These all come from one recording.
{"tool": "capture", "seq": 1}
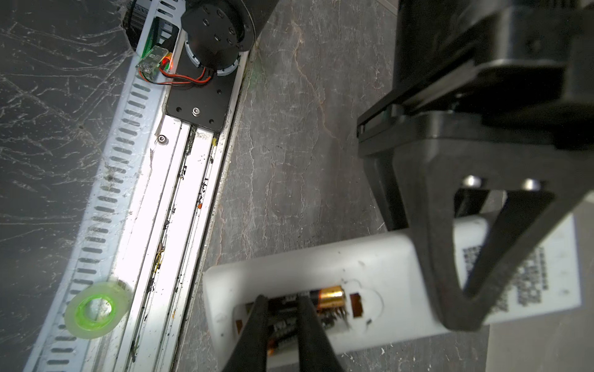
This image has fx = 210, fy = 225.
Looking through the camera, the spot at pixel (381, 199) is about 12 centimeters away.
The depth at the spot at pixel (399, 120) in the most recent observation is 9 centimeters.
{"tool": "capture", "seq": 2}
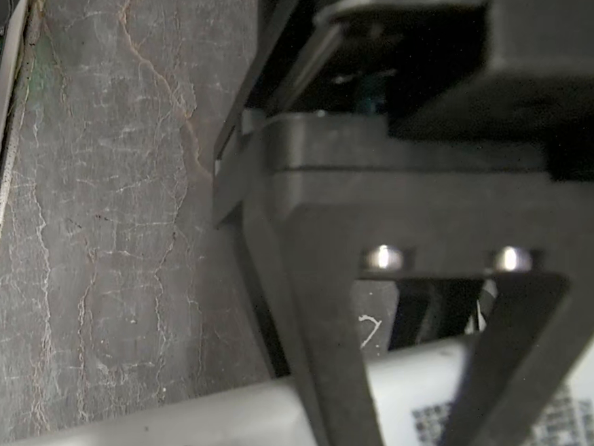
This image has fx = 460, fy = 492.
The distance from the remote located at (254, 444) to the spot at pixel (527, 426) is 5 centimeters.
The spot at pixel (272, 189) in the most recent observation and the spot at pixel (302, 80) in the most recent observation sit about 2 centimeters from each other.
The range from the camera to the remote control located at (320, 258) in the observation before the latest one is 10 centimeters.
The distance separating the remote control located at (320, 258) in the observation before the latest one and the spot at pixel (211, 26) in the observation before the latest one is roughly 21 centimeters.
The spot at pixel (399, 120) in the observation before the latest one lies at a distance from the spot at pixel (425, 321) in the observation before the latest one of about 9 centimeters.
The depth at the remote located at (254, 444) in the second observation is 9 centimeters.
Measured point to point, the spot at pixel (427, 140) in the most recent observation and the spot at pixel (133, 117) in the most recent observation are 29 centimeters apart.
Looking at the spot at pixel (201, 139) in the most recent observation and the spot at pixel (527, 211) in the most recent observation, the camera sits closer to the spot at pixel (527, 211) in the most recent observation.
